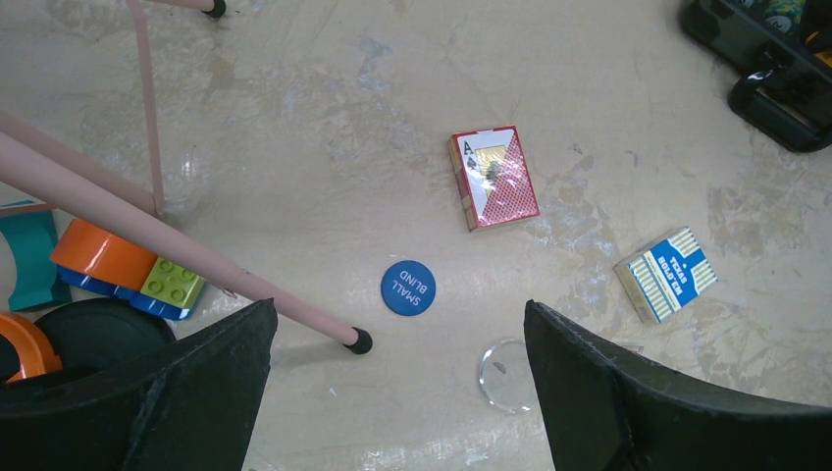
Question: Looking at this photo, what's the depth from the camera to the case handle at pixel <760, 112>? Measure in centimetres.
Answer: Approximately 48.7 centimetres.

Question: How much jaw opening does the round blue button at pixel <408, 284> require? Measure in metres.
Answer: Somewhere near 0.047 metres.

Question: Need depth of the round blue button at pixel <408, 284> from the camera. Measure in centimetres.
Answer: It's 37.2 centimetres away.

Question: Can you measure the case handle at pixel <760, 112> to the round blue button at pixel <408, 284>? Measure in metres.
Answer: I get 0.464 metres.

